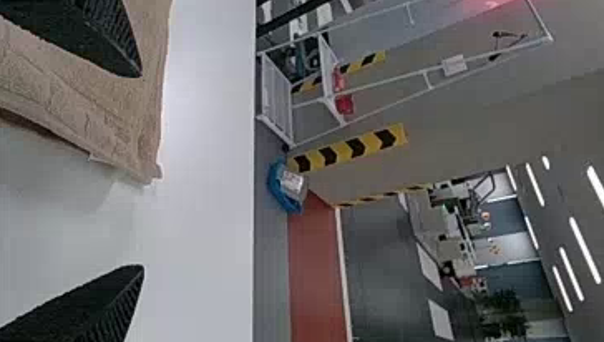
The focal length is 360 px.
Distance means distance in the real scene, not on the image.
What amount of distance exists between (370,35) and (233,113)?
2.24 m

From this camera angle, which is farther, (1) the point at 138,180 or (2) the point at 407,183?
(2) the point at 407,183

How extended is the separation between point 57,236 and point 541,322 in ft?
47.05

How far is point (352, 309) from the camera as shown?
9.644ft

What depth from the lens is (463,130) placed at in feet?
6.96

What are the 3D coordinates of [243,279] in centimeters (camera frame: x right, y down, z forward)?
(-6.6, 12.2, 40.2)

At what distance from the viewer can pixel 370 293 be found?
344.8cm

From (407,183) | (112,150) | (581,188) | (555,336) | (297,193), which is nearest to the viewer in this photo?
(112,150)

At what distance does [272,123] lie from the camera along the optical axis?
2263 millimetres

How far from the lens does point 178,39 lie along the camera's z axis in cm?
41.4

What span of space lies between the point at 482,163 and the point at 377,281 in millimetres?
1777

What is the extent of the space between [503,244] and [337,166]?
37.430 ft

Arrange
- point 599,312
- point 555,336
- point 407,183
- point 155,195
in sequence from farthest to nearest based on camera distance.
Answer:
point 555,336 → point 599,312 → point 407,183 → point 155,195

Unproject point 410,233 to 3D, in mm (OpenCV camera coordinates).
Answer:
(1824, 1049, 6149)

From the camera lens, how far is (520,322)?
11.66 m

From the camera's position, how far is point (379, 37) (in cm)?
245.8

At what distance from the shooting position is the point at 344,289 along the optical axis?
2.86 m

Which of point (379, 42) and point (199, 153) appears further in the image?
point (379, 42)

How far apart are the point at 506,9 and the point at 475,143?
2.645 ft

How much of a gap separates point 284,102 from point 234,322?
88.58 inches

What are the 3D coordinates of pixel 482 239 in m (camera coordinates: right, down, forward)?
(5.834, 2.238, 11.902)

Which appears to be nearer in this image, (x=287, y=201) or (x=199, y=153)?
(x=199, y=153)

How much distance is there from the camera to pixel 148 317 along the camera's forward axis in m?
0.28
